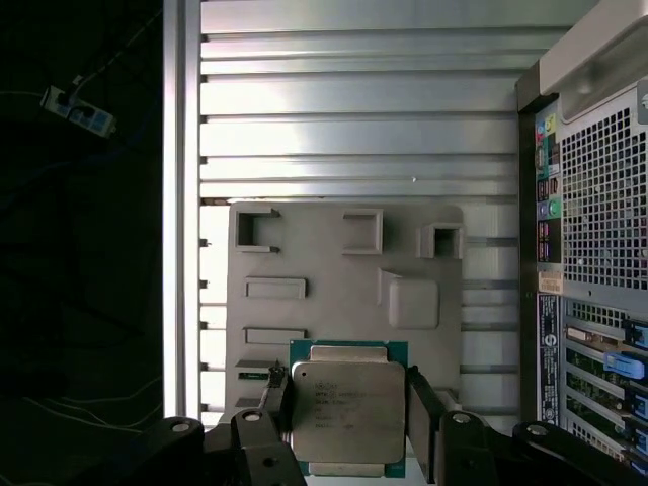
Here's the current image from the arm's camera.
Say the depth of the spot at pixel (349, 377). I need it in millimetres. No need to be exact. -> 147
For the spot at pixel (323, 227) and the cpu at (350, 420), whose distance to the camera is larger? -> spot at pixel (323, 227)
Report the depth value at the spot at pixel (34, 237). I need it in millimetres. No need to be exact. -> 1235
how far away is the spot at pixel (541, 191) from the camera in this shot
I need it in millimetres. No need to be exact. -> 346
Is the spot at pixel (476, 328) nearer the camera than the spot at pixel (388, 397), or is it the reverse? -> spot at pixel (388, 397)
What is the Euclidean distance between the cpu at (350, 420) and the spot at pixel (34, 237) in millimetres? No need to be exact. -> 1419
